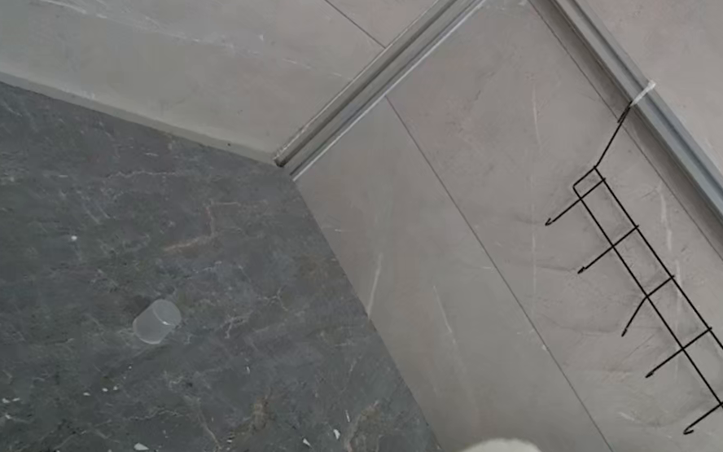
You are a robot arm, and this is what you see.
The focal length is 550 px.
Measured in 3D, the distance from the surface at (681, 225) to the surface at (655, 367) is 17.7 cm.
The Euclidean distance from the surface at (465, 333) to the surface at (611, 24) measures 45.7 cm.
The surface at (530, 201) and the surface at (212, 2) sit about 44.3 cm from each other.
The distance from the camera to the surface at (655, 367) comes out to 63.1 cm.
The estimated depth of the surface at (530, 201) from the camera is 74.3 cm.
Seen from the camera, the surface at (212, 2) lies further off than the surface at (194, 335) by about 10.7 cm.
